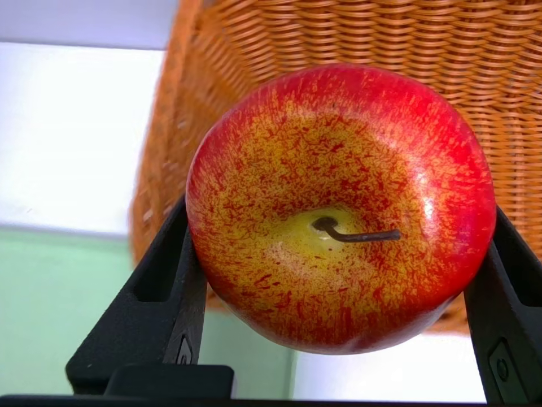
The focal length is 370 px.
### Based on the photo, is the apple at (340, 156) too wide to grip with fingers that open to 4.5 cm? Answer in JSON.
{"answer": true}

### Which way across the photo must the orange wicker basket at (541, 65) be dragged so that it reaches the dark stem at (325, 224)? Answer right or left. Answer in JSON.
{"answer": "left"}

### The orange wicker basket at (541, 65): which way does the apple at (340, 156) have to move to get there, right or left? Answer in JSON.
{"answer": "right"}

